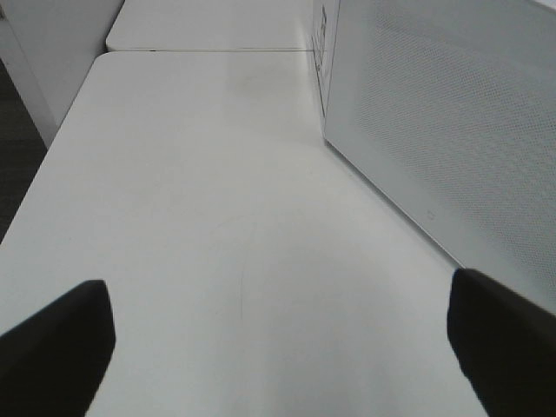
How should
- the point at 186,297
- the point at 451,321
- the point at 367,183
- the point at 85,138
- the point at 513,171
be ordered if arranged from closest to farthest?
the point at 451,321, the point at 513,171, the point at 186,297, the point at 367,183, the point at 85,138

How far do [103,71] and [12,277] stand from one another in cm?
37.0

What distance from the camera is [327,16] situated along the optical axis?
1.716 ft

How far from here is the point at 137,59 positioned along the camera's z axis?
27.60 inches

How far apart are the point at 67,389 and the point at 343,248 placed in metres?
0.37

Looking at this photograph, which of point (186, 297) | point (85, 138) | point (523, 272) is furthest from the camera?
point (85, 138)

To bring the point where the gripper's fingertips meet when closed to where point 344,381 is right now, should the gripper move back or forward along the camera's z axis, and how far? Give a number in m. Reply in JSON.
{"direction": "forward", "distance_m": 0.239}

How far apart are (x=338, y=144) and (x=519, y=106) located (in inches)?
9.75

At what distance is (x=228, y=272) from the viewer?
0.43 metres

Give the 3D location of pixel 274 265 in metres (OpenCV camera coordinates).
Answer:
(-0.001, 0.077, 0.436)

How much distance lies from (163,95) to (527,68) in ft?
1.58

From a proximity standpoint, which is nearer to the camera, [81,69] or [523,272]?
[523,272]

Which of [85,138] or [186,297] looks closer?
[186,297]

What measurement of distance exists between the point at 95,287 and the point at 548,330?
10.3cm

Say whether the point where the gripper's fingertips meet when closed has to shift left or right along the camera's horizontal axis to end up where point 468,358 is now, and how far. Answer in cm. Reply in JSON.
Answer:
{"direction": "right", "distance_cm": 4.9}

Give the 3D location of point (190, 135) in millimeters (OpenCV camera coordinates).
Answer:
(-115, -73, 576)

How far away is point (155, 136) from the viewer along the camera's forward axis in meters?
0.57

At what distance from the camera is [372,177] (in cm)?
50.1

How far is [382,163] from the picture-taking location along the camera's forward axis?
18.60 inches

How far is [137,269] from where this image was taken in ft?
1.42

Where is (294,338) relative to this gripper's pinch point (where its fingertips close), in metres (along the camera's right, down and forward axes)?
(0.017, 0.101, 0.264)

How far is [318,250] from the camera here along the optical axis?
450 mm

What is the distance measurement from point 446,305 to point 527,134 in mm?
180

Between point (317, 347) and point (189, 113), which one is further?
point (189, 113)

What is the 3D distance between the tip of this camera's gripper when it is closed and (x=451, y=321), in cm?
4.9

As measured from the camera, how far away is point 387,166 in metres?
0.47

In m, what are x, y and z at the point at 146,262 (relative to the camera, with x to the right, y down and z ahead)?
(-0.132, 0.075, 0.438)
